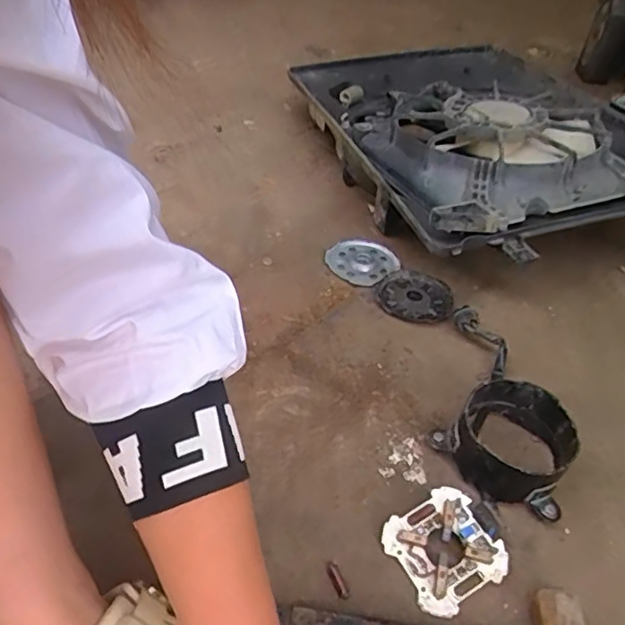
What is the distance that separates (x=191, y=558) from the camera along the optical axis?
281mm

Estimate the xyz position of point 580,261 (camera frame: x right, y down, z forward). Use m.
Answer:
(0.409, -0.078, 0.875)

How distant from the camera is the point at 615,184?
0.90 meters

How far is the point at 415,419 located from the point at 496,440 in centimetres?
9.3

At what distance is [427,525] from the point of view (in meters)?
0.52

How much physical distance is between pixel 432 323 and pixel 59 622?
0.54m

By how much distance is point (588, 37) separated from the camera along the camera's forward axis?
6.433 ft

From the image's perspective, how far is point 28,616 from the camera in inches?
12.92

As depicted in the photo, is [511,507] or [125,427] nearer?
[125,427]

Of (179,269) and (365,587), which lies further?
(365,587)

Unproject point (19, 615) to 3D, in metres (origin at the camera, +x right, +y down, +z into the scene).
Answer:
(-0.167, 0.173, 0.327)

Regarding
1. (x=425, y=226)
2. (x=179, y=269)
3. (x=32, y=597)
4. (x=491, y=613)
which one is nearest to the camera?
(x=179, y=269)

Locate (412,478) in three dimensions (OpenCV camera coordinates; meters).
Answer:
(0.102, 0.169, 0.585)

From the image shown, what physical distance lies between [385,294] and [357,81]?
1.992 ft

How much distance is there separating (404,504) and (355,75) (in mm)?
950

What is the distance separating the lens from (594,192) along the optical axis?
2.809 ft

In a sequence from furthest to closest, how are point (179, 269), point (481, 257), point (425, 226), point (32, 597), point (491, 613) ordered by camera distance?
point (481, 257), point (425, 226), point (491, 613), point (32, 597), point (179, 269)

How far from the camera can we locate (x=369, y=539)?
52.2 cm

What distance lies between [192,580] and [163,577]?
0.079 ft

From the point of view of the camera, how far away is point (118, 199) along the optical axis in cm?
26.5

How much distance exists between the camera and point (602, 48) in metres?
1.79

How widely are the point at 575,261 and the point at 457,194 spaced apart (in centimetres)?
21.4

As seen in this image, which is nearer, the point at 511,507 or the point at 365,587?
the point at 365,587
